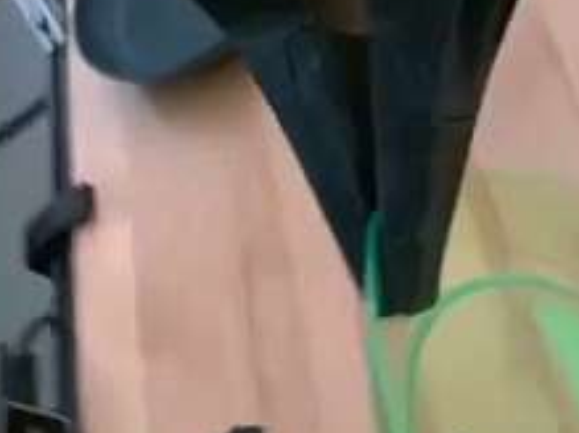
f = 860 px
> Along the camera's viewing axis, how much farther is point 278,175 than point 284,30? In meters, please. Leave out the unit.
0.273
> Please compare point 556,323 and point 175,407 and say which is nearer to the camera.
point 556,323
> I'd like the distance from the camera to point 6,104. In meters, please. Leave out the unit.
2.413
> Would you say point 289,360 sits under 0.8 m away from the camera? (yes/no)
Yes
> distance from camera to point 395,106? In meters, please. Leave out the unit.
0.141
